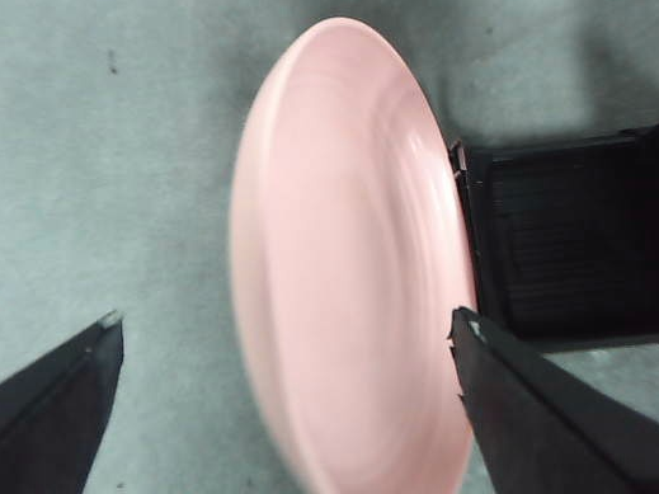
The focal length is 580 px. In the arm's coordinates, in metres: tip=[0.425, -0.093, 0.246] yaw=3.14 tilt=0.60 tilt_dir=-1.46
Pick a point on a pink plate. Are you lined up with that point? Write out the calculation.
Pink plate: at (351, 264)
Spot straight below the gripper: (311, 330)
Gap right in the image: about 0.016 m
Gap up in the image: about 0.027 m
Image right, in the arm's axes = (cos(yaw), sin(yaw)) = (cos(3.14), sin(3.14)) = (-1.000, 0.002)
Image up, in the arm's axes = (-sin(yaw), cos(yaw)) = (-0.002, -1.000)
Move = gap right * image right + gap up * image up = 0.016 * (-1.000, 0.002) + 0.027 * (-0.002, -1.000) = (-0.016, -0.027) m
Goal = tip + move = (0.425, -0.093) + (-0.016, -0.027) = (0.409, -0.120) m
Distance to move = sqrt((-0.016)^2 + (-0.027)^2) = 0.031 m
Lined up (within 0.02 m)? 0.031 >= 0.02, so no
